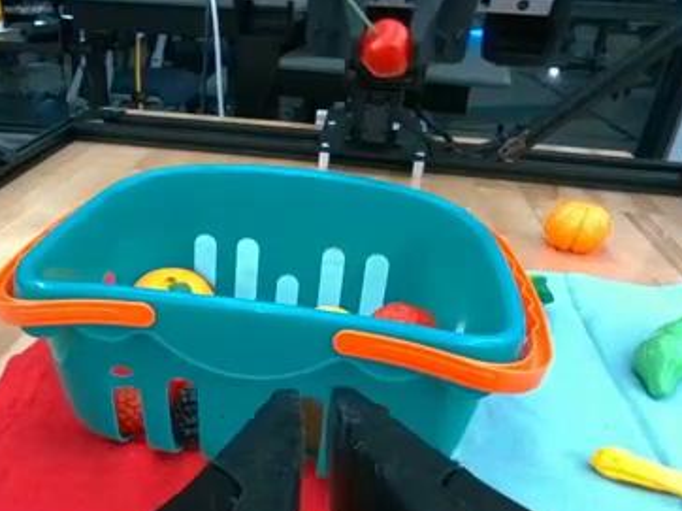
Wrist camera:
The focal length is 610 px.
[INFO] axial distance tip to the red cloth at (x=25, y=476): 14.1 centimetres
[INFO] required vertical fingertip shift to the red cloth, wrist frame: down: 11.2 centimetres
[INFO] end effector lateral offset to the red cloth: left: 11.9 centimetres
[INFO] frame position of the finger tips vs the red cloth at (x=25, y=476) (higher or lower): higher
